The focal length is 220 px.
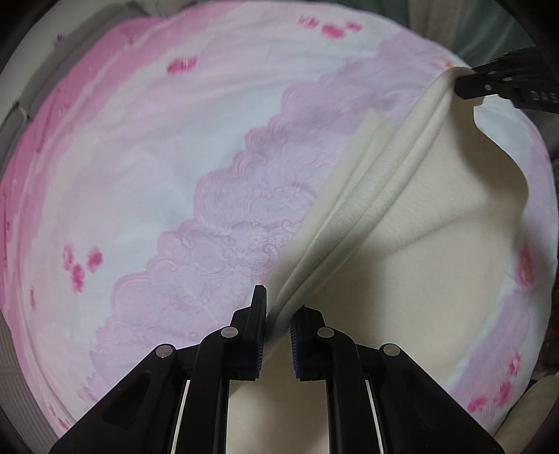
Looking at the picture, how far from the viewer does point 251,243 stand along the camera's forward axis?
207 mm

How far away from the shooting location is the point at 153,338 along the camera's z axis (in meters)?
0.184

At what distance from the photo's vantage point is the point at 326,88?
8.52 inches

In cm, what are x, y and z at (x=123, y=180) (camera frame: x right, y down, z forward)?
(-20.1, -7.5, 22.4)

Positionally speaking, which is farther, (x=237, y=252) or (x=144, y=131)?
(x=144, y=131)

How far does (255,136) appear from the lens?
213 mm

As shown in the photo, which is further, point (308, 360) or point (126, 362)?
point (126, 362)

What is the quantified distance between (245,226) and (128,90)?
0.395 metres

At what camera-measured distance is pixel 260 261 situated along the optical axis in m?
0.203

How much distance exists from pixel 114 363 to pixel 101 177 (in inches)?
10.29

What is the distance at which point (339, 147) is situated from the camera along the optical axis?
214 mm

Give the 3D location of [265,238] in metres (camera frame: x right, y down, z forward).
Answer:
(-0.011, 0.001, 0.206)

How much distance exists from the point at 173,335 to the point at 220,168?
182 mm

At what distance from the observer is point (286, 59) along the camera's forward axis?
0.756 feet

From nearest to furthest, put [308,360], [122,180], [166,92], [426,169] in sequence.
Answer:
1. [308,360]
2. [426,169]
3. [122,180]
4. [166,92]

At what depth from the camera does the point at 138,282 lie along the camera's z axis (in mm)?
193

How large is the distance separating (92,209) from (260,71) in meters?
0.304

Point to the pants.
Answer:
(412,265)
